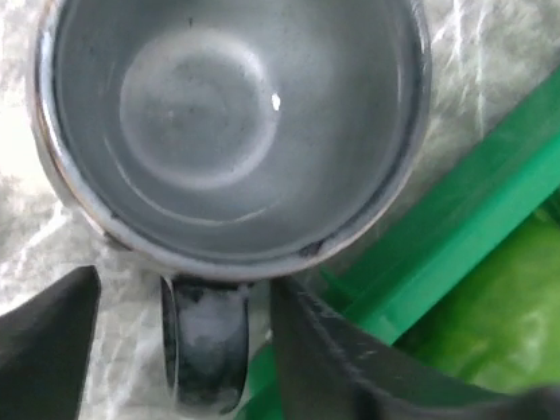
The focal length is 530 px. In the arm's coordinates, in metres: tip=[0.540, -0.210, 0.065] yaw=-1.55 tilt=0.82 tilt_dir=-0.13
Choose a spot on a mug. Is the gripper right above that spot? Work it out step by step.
Mug: pixel (230, 74)
Going straight down, the gripper lands at: (183, 281)
Offset right in the image ≈ 0.011 m
Offset up in the image ≈ 0.056 m
Image right, in the arm's axes = (cos(yaw), sin(yaw)) = (cos(-1.55), sin(-1.55)) = (0.021, -1.000)
Image up, in the arm's axes = (-sin(yaw), cos(yaw)) = (1.000, 0.021)
Move = offset right × image right + offset up × image up = 0.011 × (0.021, -1.000) + 0.056 × (1.000, 0.021) = (0.056, -0.010) m
Target = tip + move = (0.540, -0.210) + (0.056, -0.010) = (0.596, -0.220) m
Length of the move = √(0.056² + (-0.010)²) = 0.057 m
Lined up (within 0.02 m)? 0.057 ≥ 0.02, so no
